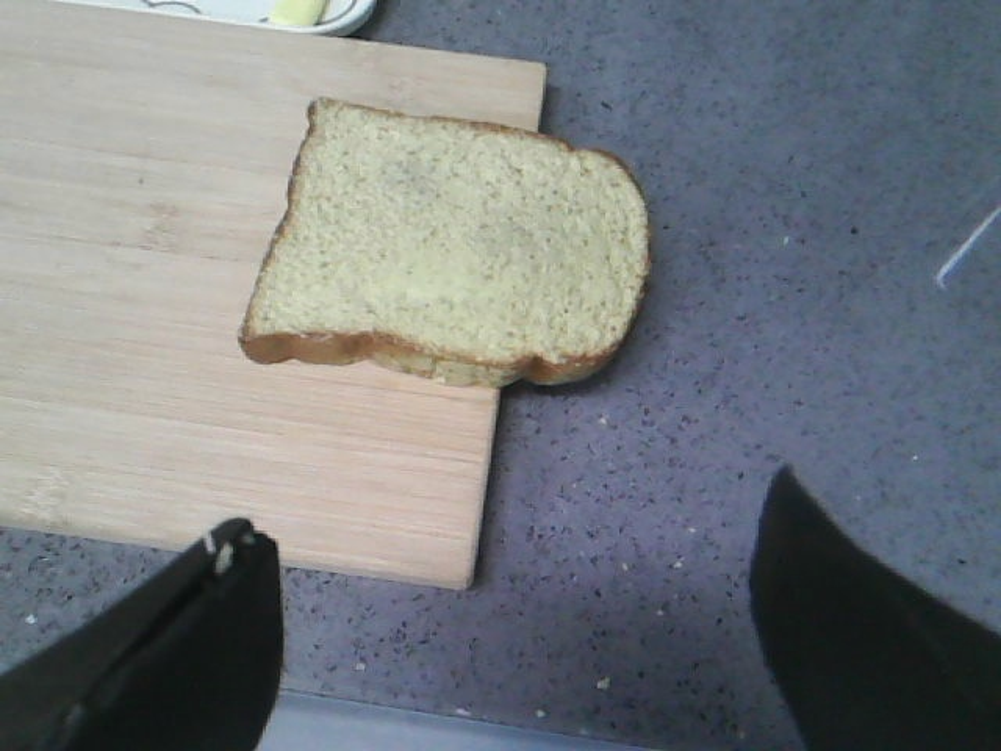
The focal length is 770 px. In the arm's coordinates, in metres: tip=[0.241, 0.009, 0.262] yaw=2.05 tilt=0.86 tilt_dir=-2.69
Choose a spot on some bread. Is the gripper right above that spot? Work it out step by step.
Bread: at (454, 251)
Where the gripper would land: (504, 682)
Offset right in the image ≈ -0.017 m
Offset up in the image ≈ 0.146 m
Image right, in the arm's axes = (cos(yaw), sin(yaw)) = (cos(2.05), sin(2.05)) = (-0.461, 0.887)
Image up, in the arm's axes = (-sin(yaw), cos(yaw)) = (-0.887, -0.461)
Move = offset right · image right + offset up · image up = -0.017 · (-0.461, 0.887) + 0.146 · (-0.887, -0.461) = (-0.122, -0.082) m
Target = tip + move = (0.241, 0.009) + (-0.122, -0.082) = (0.119, -0.073) m
Length of the move = √((-0.122)² + (-0.082)²) = 0.147 m
Lined up (within 0.02 m)? 0.147 ≥ 0.02, so no
